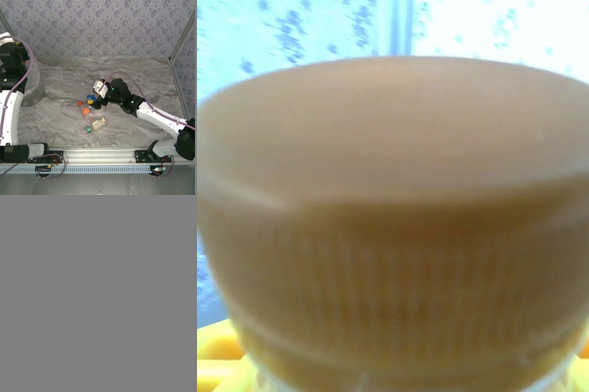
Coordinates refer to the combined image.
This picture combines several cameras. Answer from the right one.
Assess if point (362, 46) is at a larger distance from the camera than point (579, 46). Reply YES or NO. YES
Who's closer to the camera, point (206, 284) or point (210, 341)? Point (210, 341)
distance camera point (576, 25)
Roughly is fine. Approximately 350 millimeters
Camera distance of point (208, 338)? Roughly is fine. Approximately 68 millimeters
